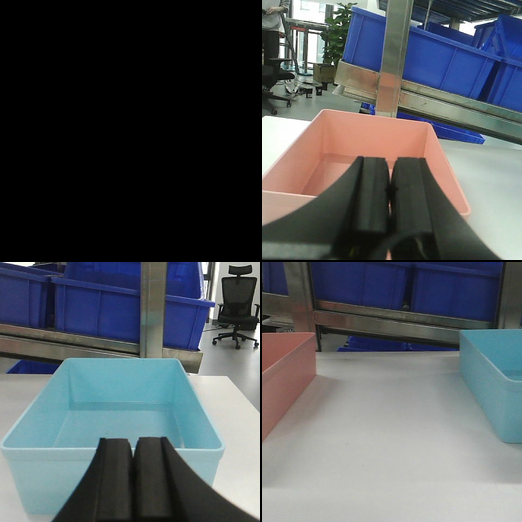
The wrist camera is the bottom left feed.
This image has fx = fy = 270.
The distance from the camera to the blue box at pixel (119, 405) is 56.3 cm.
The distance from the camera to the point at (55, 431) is 46.3 cm.
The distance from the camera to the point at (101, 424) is 50.4 cm.
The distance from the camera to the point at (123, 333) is 75.7 cm.
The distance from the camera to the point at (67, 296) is 73.2 cm.
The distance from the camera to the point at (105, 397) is 57.4 cm.
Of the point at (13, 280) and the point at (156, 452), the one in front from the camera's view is the point at (156, 452).
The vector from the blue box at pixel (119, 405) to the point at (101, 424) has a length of 7.4 cm.
